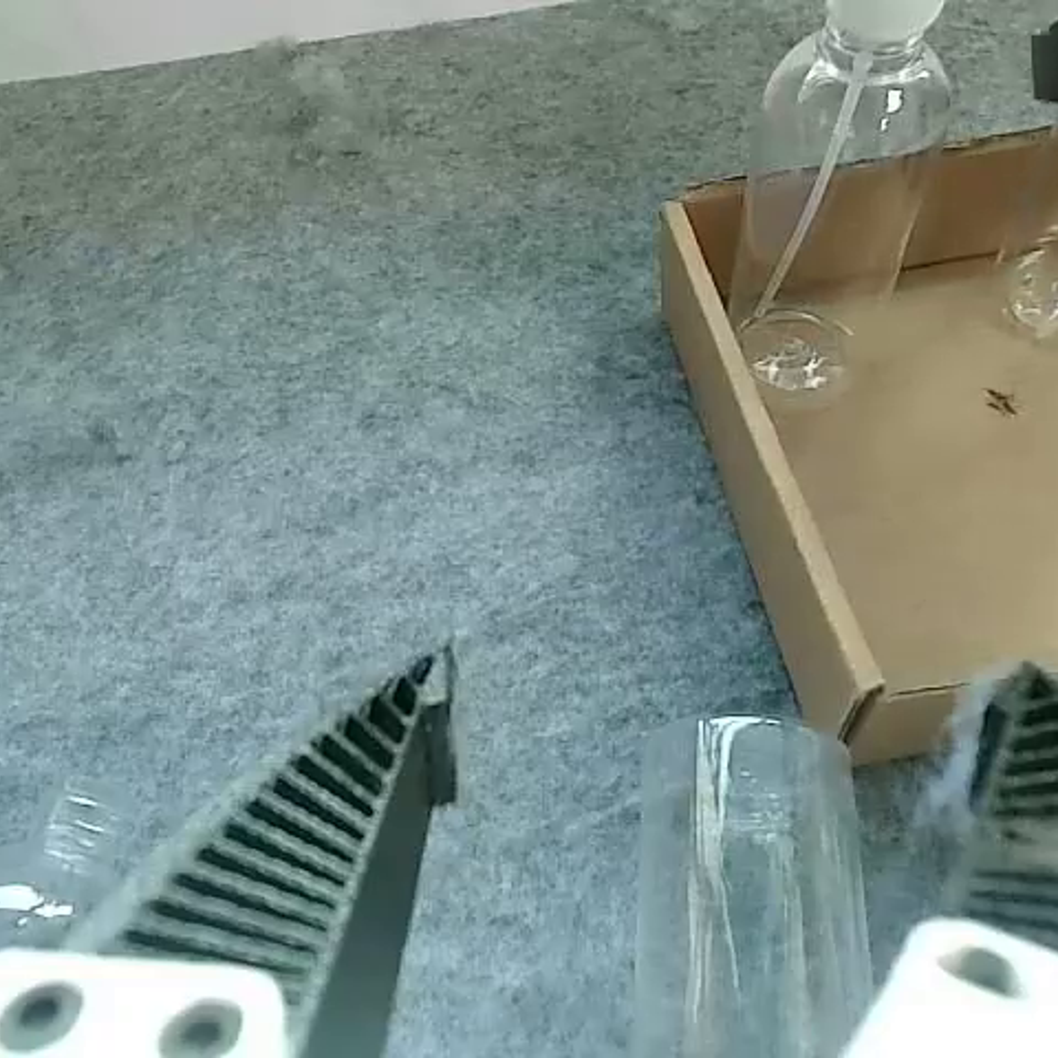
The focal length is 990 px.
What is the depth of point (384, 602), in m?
0.252
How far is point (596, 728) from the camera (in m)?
0.230
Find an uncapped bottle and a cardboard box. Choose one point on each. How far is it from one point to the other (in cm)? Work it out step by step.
Uncapped bottle: at (750, 884), depth ≈ 20.9 cm
Cardboard box: at (768, 488), depth ≈ 21.9 cm
Offset across the image ≈ 8.4 cm
Depth offset = 21.9 - 20.9 = 1.0 cm
Distance = √(offset across the image² + depth offset²) = √(8.4² + 1.0²) = 8.5 cm
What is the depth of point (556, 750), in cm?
22.7
